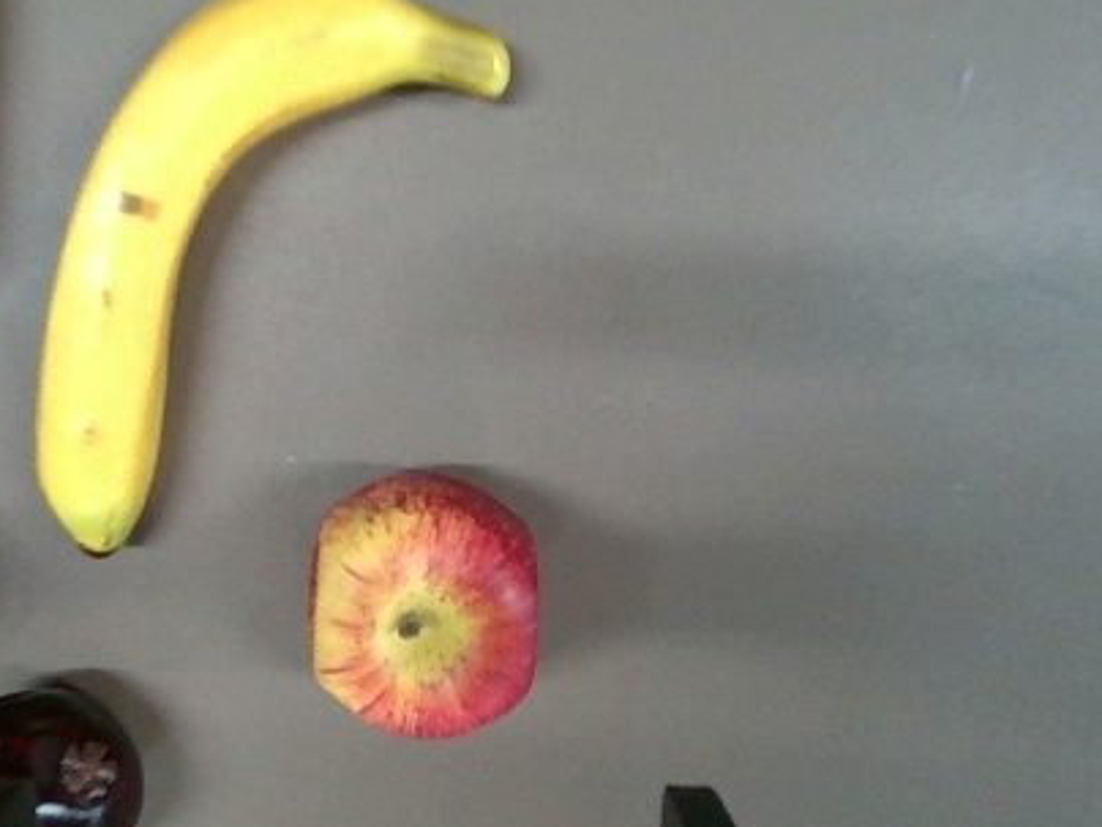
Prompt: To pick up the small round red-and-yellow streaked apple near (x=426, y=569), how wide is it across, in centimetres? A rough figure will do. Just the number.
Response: 6

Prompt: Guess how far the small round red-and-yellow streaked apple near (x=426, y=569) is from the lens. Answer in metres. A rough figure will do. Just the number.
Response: 0.28

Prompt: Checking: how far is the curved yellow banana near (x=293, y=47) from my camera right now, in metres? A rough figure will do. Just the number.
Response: 0.28

